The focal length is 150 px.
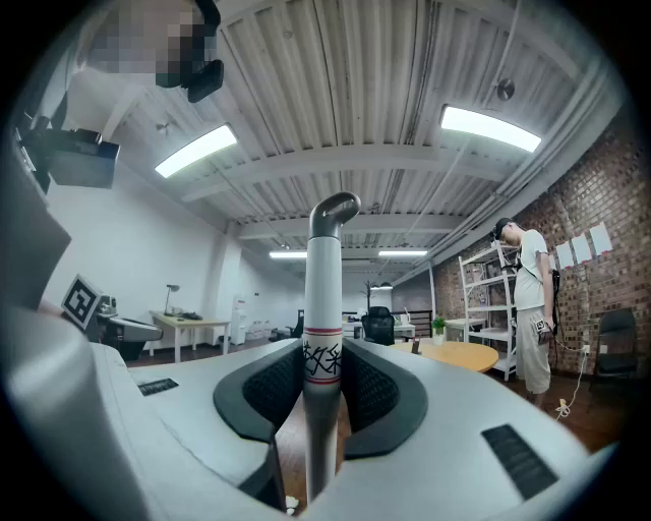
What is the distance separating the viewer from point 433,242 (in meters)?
5.08

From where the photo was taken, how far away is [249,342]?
471.4 centimetres

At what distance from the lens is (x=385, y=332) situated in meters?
2.54

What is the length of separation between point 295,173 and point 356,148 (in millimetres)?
1035

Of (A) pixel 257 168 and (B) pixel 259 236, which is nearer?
(A) pixel 257 168

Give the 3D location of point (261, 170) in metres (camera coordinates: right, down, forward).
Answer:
(-1.045, -1.476, 2.258)

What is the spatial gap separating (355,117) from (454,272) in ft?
17.26

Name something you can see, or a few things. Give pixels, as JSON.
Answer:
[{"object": "broom handle", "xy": [323, 296]}]

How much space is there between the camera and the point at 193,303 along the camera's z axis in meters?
3.30

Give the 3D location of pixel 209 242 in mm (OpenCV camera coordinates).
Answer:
(-3341, -471, 3832)

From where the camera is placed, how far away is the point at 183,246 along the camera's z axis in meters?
3.02

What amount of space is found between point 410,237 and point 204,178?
6014mm

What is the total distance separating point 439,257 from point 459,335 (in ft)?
9.42

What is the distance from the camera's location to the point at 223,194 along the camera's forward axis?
3.20m

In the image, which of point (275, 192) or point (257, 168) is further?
point (275, 192)

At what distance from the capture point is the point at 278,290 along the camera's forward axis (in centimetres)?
753.1

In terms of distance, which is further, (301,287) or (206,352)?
(301,287)

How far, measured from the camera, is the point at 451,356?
110.2cm
